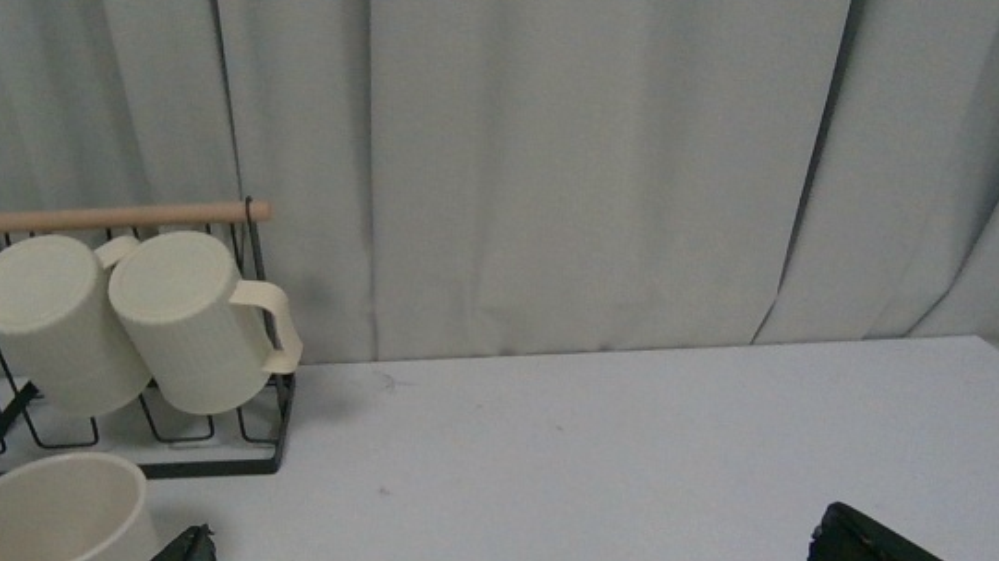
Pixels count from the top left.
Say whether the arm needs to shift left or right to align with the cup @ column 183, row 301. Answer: Left
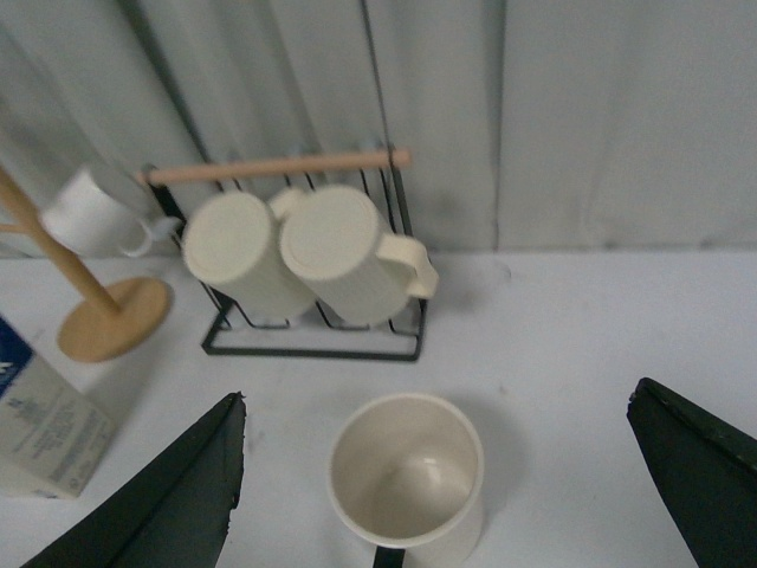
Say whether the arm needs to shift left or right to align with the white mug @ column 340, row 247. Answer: Left
